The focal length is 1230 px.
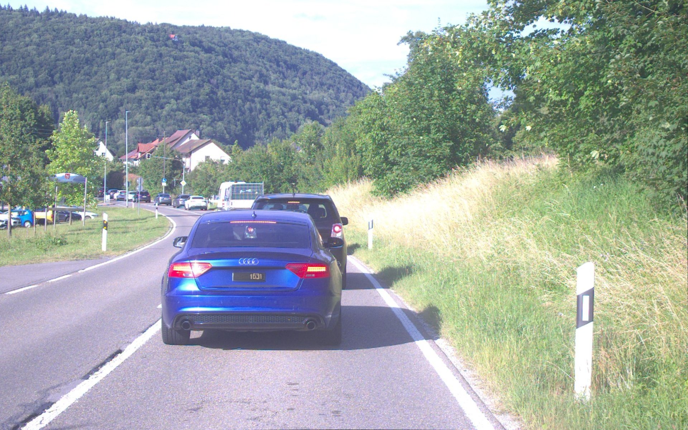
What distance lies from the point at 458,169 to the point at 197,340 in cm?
4427

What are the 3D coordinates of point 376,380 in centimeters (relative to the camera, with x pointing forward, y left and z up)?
(1034, -29, -142)

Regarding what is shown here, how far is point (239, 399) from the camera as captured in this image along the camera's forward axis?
941cm

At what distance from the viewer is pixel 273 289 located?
11.6 m

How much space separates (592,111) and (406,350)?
47.5ft

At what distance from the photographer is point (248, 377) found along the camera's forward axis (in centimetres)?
1042

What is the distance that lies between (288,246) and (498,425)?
3723 millimetres

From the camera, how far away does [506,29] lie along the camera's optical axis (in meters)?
25.8

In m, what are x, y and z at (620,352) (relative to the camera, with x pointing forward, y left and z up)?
(9.41, -2.13, -1.08)

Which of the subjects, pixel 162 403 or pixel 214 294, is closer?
pixel 162 403

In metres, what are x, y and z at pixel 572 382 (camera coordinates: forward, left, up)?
(9.69, -1.82, -1.35)

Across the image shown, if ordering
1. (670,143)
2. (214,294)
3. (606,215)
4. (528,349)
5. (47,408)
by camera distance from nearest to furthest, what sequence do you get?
(47,408), (528,349), (214,294), (670,143), (606,215)

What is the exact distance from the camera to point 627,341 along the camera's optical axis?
35.0 ft

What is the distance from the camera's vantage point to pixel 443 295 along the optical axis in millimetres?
16726

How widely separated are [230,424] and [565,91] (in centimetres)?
1648

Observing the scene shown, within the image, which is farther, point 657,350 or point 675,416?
point 657,350

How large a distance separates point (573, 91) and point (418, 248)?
24.0 ft

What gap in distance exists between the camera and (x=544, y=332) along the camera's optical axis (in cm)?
1230

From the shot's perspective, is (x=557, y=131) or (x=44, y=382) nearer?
(x=44, y=382)

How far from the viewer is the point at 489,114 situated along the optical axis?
5562 cm

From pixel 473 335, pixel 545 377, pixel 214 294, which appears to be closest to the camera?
pixel 545 377

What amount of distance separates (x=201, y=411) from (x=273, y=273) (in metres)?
3.00

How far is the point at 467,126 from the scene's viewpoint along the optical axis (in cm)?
5603
